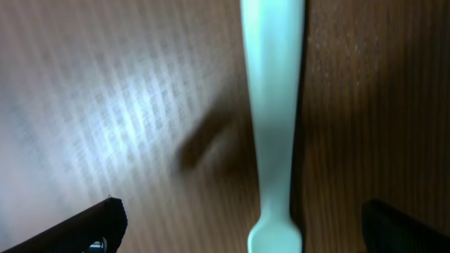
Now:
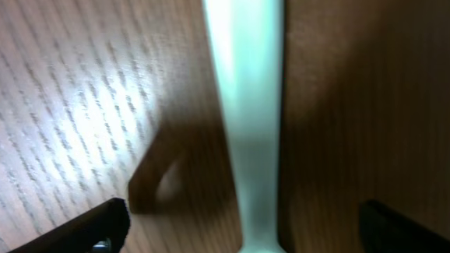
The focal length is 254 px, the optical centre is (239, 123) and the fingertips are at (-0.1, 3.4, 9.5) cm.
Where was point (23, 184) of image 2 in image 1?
[82, 153]
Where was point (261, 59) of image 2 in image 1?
[284, 58]
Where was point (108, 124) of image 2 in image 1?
[155, 107]
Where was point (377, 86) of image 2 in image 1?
[382, 84]
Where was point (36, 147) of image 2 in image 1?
[97, 123]
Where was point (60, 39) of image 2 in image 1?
[124, 37]
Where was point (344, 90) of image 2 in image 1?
[353, 86]
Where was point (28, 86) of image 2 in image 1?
[96, 73]
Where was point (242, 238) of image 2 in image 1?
[260, 212]
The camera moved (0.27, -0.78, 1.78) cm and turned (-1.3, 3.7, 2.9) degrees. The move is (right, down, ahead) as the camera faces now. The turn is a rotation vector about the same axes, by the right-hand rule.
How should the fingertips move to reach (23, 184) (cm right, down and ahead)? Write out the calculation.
Same point in image 1: (82, 153)
Lens distortion: small
With the camera's turn undone = (82, 153) rotated by (1.3, -3.7, -2.9) degrees = (61, 157)
Shift in x = 61 - 23 = 38 px
Pixels from centre = 61 - 239 = -178 px
Depth = (focal length × move right - pixels from centre × move ahead) / shift = (254 × 0.27 - (-178) × 1.78) / 38 = (68.58 - (-316.84)) / 38 = 385.42 / 38 = 10.1 cm
Right of the camera = (x - centre x) × depth / focal length = (23 - 239) × 10.1 / 254 = -8.6 cm
Down from the camera = (y - centre y) × depth / focal length = (184 - 123) × 10.1 / 254 = 2.4 cm
Offset = (right, down, depth) - fingertips = (-8.6, 2.4, 10.1) - (-0.1, 3.4, 9.5) = (-8.5, -1.0, 0.6) cm
Between the fingers? no
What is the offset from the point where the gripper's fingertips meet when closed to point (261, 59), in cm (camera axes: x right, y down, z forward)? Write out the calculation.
Same point in image 1: (284, 58)
Lens distortion: small
With the camera's turn undone = (284, 58) rotated by (1.3, -3.7, -2.9) degrees = (264, 51)
Shift in y = 51 - 59 = -8 px, too small to triangulate
Estimated depth ≈ 8.0 cm
Right of the camera = (x - centre x) × depth / focal length = (261 - 239) × 8.0 / 254 = 0.7 cm
Down from the camera = (y - centre y) × depth / focal length = (59 - 123) × 8.0 / 254 = -2.0 cm
Offset = (right, down, depth) - fingertips = (0.7, -2.0, 8.0) - (-0.1, 3.4, 9.5) = (0.8, -5.4, -1.5) cm
Between the fingers? no
